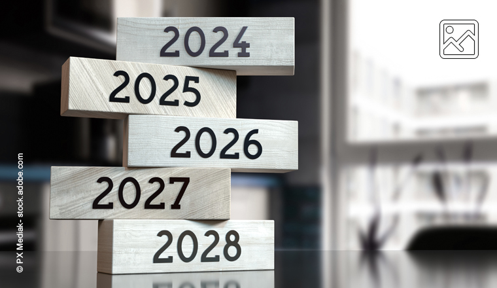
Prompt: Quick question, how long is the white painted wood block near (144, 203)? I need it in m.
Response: 0.073

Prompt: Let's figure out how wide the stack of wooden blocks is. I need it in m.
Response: 0.100

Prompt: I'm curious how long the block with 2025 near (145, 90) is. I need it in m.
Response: 0.073

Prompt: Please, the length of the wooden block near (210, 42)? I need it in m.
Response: 0.077

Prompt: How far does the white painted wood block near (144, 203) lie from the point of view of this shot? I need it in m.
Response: 0.297

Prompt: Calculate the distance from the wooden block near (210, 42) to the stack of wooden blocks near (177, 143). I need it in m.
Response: 0.047

